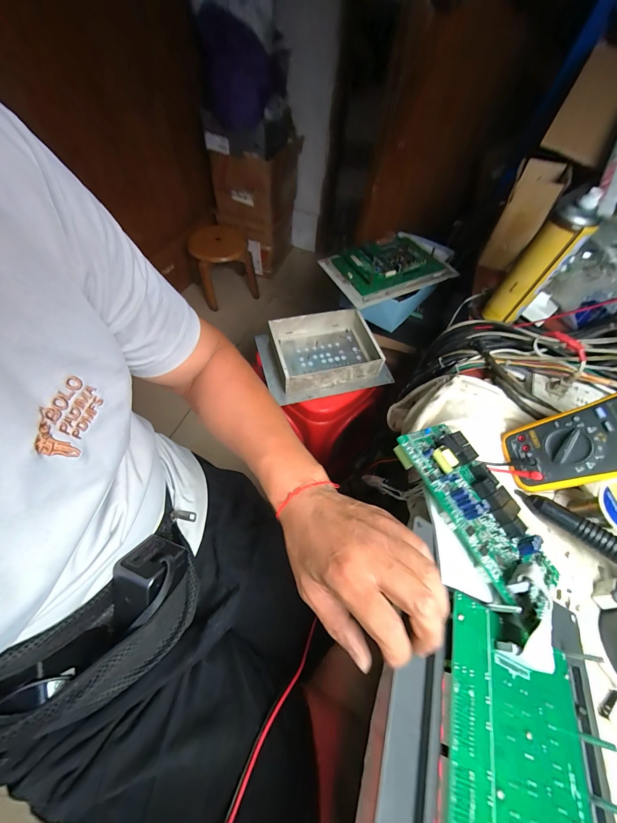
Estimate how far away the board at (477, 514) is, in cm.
30.3
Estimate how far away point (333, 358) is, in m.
0.669
